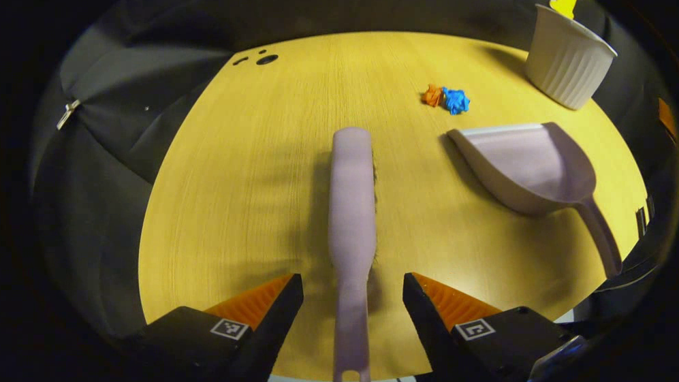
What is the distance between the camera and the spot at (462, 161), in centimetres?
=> 22.7
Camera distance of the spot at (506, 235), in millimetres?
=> 179
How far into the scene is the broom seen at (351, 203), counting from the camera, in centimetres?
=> 15.2
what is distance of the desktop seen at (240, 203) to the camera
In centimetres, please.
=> 23.1
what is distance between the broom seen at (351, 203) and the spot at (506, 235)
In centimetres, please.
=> 17.7
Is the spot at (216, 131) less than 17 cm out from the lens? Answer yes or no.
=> No
